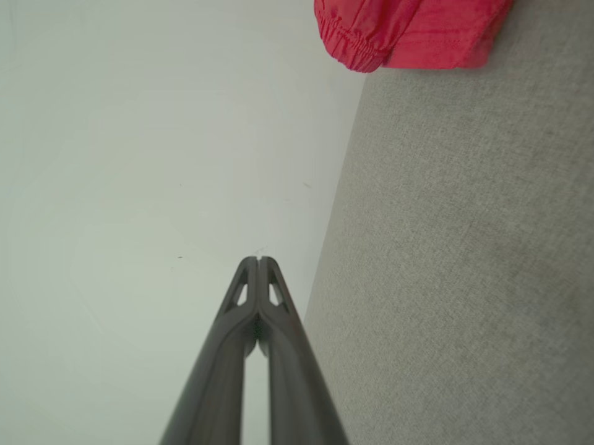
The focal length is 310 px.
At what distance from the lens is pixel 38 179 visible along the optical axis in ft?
1.334

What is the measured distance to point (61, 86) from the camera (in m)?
0.379

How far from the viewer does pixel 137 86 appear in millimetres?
396

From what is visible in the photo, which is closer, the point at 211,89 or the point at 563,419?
the point at 563,419

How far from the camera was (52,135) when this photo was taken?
0.390m

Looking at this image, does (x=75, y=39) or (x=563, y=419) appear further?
(x=75, y=39)

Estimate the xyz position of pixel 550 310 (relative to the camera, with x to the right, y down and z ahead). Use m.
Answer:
(0.110, 0.039, 0.143)

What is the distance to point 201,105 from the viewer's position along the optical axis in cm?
41.9

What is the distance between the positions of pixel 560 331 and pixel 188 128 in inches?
16.86

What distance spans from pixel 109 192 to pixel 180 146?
0.130m

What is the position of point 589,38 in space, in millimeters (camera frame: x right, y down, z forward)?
(124, -78, 135)

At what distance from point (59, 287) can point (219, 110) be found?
15.40 inches

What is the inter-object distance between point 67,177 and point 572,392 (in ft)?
1.797

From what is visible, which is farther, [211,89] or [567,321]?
[211,89]

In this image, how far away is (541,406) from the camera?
0.466 feet

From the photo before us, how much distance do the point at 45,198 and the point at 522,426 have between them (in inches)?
22.39

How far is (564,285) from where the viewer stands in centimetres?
13.9

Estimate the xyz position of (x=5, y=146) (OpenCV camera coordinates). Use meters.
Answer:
(-0.421, -0.110, 0.387)

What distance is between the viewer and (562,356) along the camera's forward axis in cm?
13.6

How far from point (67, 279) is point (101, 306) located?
7.1 cm

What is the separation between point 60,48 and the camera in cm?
36.6
